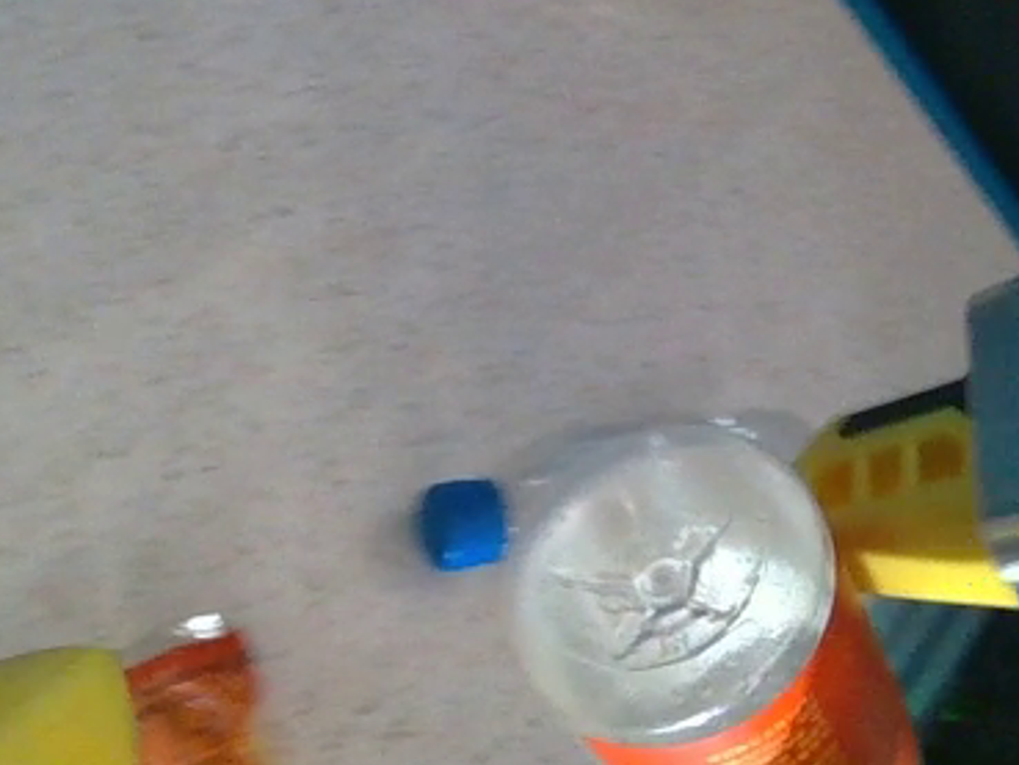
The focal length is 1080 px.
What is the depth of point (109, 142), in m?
0.386
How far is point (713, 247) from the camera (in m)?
0.522
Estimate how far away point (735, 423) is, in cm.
49.0
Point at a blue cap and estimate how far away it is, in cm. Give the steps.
Position in the image: (462, 520)
Edges: (418, 530), (506, 519)
Apparent span = √((506 - 418)² + (530 - 519)²) = 89 px
True span ≈ 3.1 cm
Distance = focal length × true span / apparent span = 1080 × 3.1 / 89 = 37.6 cm
